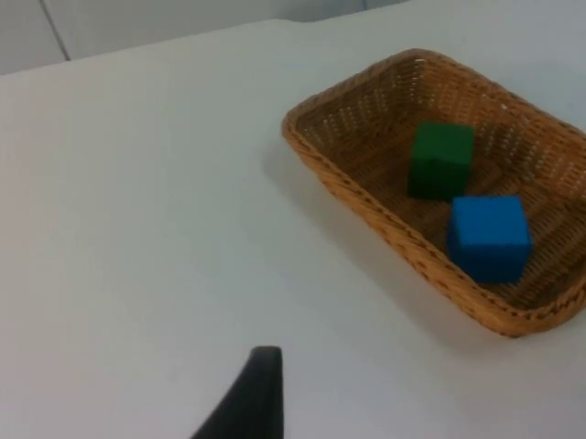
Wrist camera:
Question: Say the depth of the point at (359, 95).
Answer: About 55.5 centimetres.

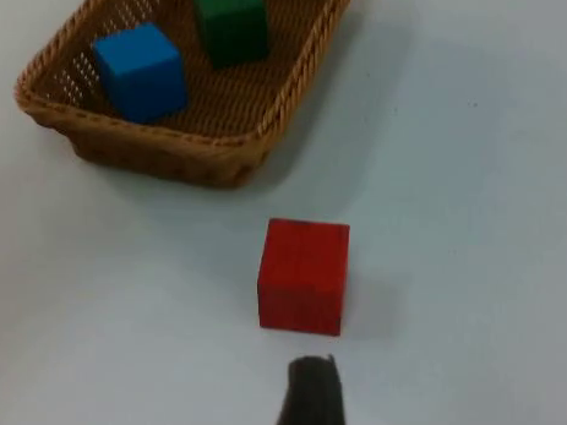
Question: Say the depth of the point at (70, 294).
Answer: About 47.7 centimetres.

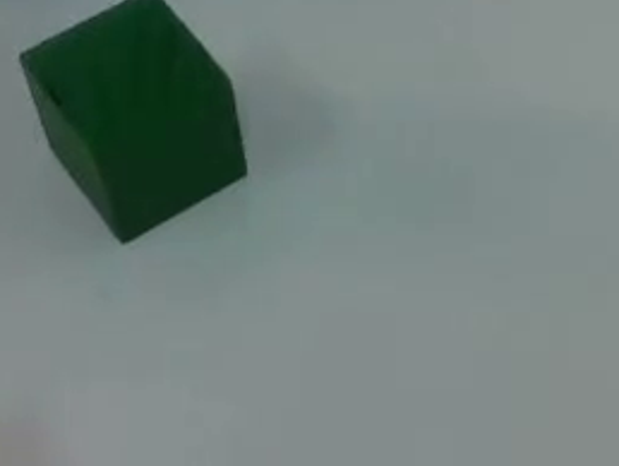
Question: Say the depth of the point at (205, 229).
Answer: About 47.7 centimetres.

